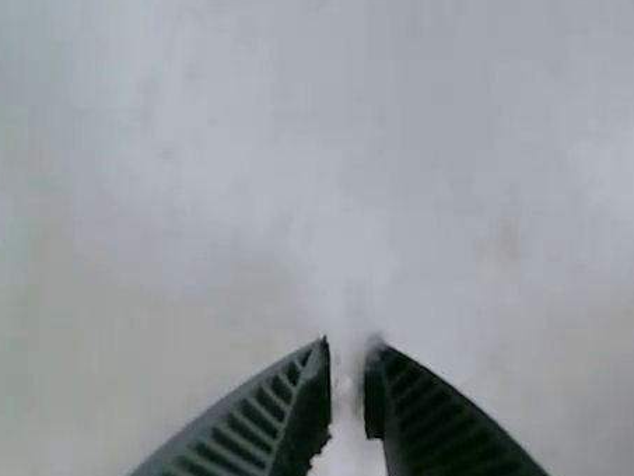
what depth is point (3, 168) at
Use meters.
0.175

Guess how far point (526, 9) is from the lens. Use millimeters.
167

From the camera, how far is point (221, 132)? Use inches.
6.7

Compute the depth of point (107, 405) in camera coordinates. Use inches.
6.3

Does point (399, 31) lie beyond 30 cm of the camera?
no

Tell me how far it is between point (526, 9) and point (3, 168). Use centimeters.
14.6

